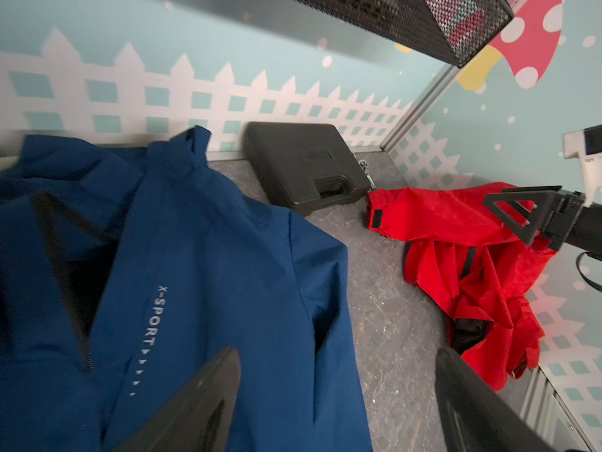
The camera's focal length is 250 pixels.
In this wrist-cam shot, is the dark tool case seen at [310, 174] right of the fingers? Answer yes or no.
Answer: no
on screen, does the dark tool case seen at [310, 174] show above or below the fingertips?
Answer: above
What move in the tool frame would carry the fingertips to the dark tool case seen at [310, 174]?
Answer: left by 4.8 cm; down by 6.2 cm; forward by 41.4 cm
